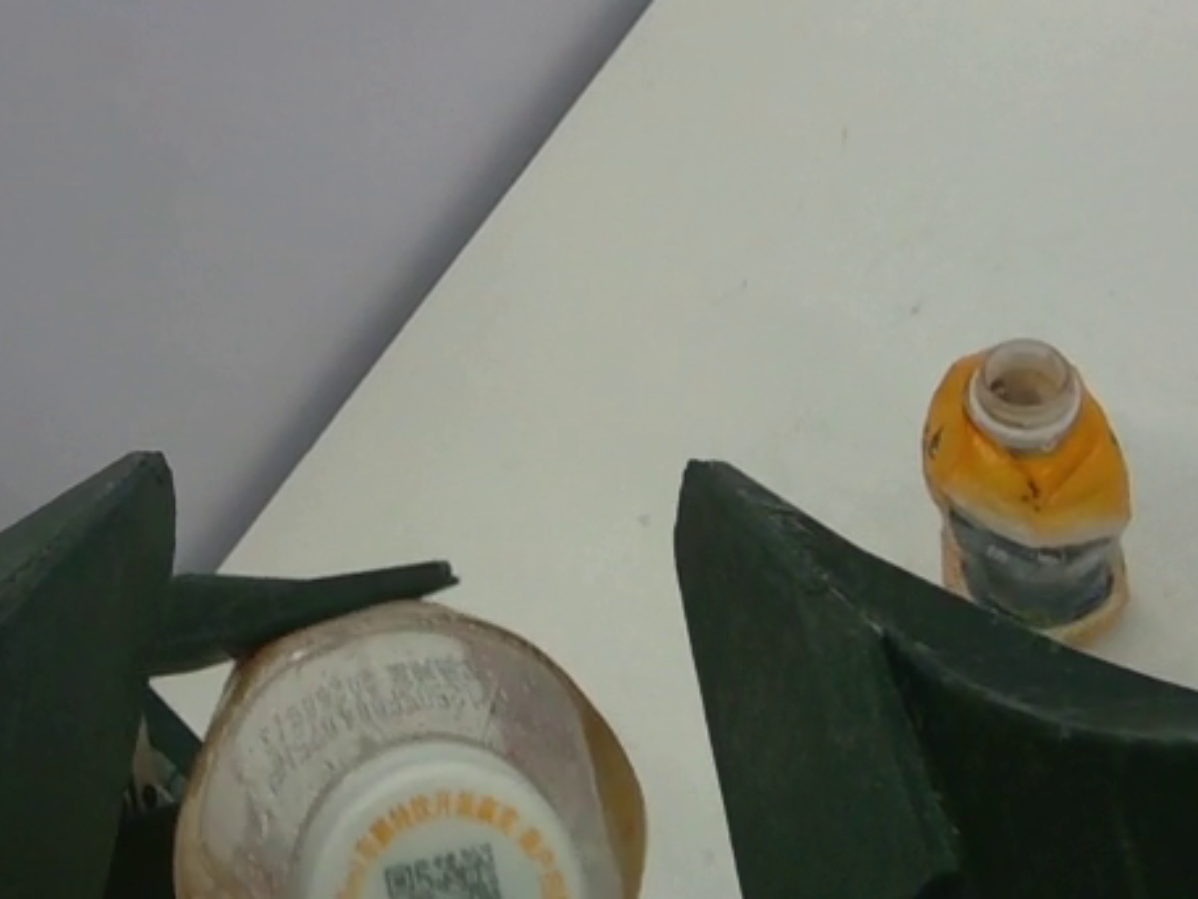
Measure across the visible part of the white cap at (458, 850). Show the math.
Actual size ≈ 2.8 cm
Endpoints: (300, 850), (575, 850)
Size in the image = 575 − 300 = 275 px
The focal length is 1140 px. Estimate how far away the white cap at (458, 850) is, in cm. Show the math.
Depth = focal length × actual size ÷ size in the image = 1140 × 2.8 ÷ 275 = 11.6 cm
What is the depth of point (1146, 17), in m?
0.64
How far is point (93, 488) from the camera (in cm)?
12.8
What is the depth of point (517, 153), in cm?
79.1
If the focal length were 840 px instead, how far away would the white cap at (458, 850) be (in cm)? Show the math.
Depth = focal length × actual size ÷ size in the image = 840 × 2.8 ÷ 275 = 8.6 cm
